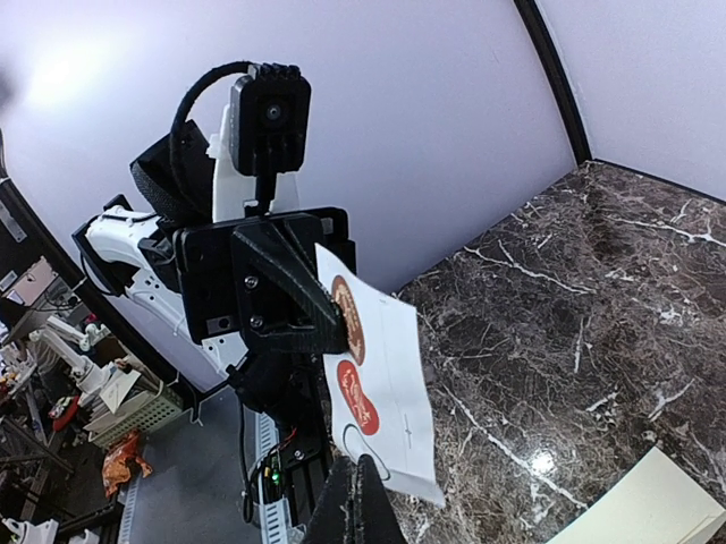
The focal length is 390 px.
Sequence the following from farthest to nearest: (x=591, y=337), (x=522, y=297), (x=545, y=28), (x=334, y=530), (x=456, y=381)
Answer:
(x=545, y=28) > (x=522, y=297) > (x=456, y=381) > (x=591, y=337) > (x=334, y=530)

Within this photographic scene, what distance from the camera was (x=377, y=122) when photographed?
0.636 meters

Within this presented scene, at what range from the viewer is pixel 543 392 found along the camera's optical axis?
0.400 meters

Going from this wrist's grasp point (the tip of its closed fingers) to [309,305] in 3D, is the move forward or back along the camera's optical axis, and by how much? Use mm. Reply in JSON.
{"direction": "forward", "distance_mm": 62}

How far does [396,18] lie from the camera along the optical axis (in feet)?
1.869

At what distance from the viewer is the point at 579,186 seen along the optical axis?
0.653 meters

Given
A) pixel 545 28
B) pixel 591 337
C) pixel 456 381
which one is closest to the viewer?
pixel 591 337

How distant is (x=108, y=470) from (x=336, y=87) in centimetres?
89.6

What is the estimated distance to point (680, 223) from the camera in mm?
439

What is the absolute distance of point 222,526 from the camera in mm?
469

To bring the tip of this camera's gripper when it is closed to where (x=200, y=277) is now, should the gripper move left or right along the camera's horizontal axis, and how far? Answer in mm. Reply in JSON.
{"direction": "left", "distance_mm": 79}

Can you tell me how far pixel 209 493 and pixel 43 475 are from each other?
3.142 meters

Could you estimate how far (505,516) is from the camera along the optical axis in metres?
0.314

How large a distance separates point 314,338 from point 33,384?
374.4 cm

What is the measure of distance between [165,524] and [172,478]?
0.333 feet

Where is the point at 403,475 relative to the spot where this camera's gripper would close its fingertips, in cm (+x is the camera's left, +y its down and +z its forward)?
(-1.9, 2.5, 4.0)

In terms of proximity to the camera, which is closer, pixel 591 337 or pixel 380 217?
pixel 591 337

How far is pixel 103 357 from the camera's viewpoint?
3.891ft

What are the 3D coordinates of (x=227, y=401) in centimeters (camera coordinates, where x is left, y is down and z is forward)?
(24.9, 25.7, 72.1)

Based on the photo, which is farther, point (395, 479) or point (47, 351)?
point (47, 351)

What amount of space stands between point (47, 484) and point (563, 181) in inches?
147.02

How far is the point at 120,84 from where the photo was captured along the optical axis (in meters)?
0.512

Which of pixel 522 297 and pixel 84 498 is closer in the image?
pixel 522 297

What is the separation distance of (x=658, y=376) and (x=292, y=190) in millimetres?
412

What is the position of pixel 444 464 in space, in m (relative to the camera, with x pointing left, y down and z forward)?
(-0.105, 0.219, 0.400)

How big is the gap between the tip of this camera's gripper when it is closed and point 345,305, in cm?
6.3

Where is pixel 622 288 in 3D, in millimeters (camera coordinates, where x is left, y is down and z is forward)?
(-361, 21, 434)
